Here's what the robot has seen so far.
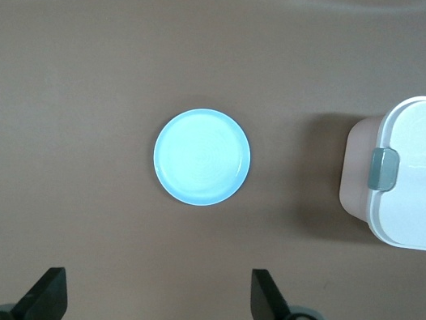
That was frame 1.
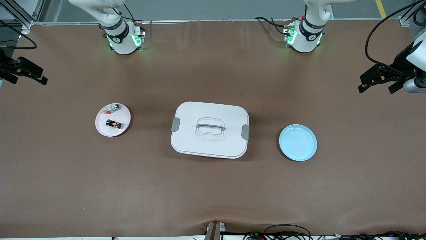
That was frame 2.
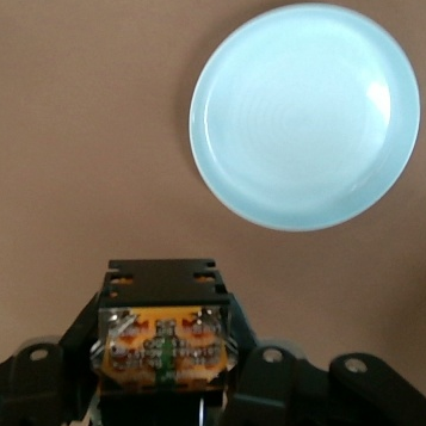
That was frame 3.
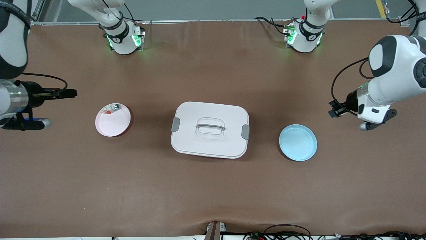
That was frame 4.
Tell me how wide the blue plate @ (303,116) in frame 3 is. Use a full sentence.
The blue plate @ (303,116) in frame 3 has a width of 18.8 cm.

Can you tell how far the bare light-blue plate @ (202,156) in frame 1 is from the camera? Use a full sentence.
In camera coordinates, the bare light-blue plate @ (202,156) in frame 1 has a depth of 61.9 cm.

